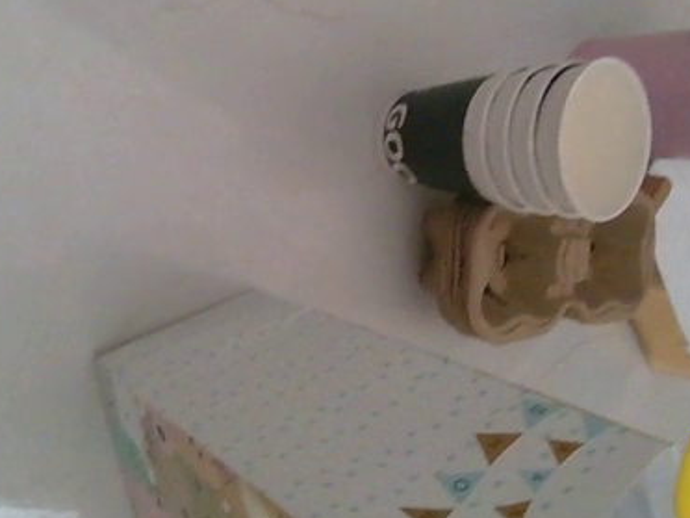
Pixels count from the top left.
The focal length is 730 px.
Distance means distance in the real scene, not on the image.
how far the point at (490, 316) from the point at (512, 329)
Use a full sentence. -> The estimated distance from the point at (512, 329) to the point at (490, 316) is 1.8 cm.
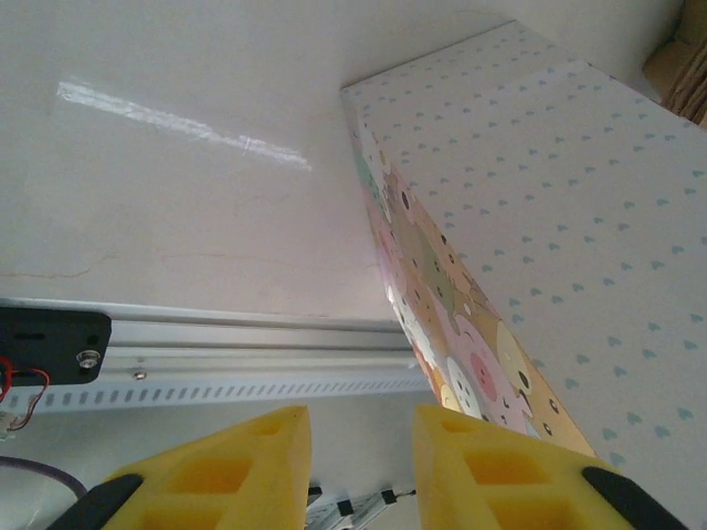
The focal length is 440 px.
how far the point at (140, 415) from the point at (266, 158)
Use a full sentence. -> The estimated distance from the point at (266, 158) to the point at (140, 415) is 28.1 cm.
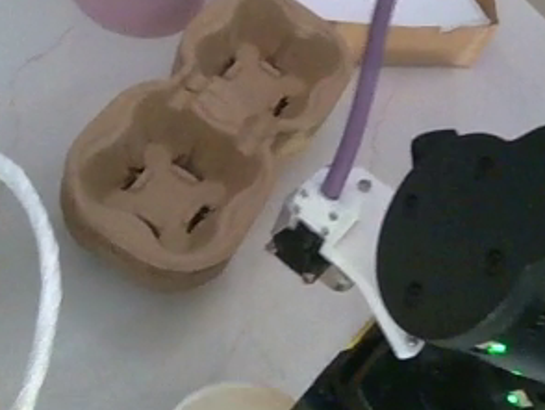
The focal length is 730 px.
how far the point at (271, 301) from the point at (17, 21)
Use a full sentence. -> The estimated distance from the point at (17, 21) to the point at (271, 301) is 27.3 cm.
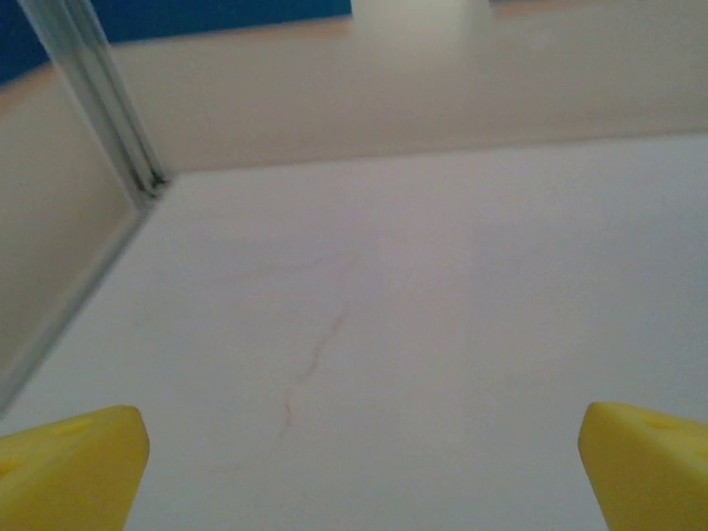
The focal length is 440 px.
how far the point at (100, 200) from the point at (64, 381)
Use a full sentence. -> The estimated distance from the point at (64, 381) to the point at (100, 200) is 24.9 cm.
